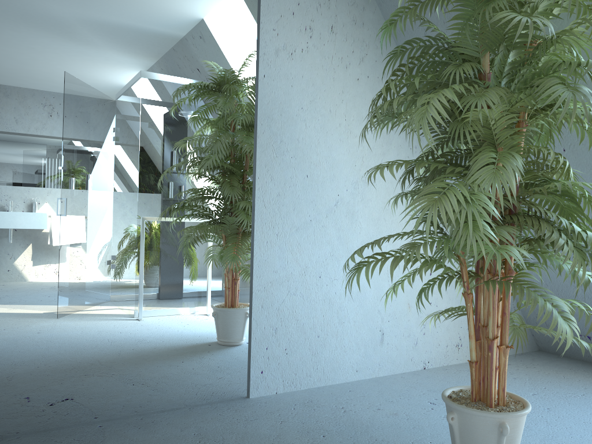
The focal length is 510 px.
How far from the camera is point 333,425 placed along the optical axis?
2131 mm

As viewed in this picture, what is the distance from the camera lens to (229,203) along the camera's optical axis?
2.39 metres

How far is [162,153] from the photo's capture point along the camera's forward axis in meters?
2.23

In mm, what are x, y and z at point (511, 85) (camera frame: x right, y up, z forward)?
(688, 435, 1637)

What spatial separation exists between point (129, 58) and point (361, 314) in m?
1.71

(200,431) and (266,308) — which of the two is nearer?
(200,431)

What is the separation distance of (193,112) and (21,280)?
0.99 m

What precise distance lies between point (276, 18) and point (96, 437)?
200cm

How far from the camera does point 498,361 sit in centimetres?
175

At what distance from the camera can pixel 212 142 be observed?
7.69ft

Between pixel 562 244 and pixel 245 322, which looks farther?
pixel 245 322

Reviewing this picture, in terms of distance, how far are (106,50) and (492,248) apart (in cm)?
169

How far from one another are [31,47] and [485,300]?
1910 millimetres

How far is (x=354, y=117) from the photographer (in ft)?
8.99

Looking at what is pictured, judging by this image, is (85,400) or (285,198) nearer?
(85,400)

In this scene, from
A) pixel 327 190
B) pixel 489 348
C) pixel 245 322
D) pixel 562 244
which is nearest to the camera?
pixel 562 244

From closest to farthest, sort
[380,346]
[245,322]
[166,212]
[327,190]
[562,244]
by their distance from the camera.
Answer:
[562,244], [166,212], [245,322], [327,190], [380,346]

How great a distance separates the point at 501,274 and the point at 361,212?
1099mm

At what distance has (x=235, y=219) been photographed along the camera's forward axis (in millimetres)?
2407

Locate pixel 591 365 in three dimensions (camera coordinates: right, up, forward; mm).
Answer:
(1859, -900, 3223)

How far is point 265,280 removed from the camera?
2.47 metres

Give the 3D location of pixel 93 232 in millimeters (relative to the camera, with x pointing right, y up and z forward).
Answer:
(-824, -43, 2085)

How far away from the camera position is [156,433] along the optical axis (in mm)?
2007
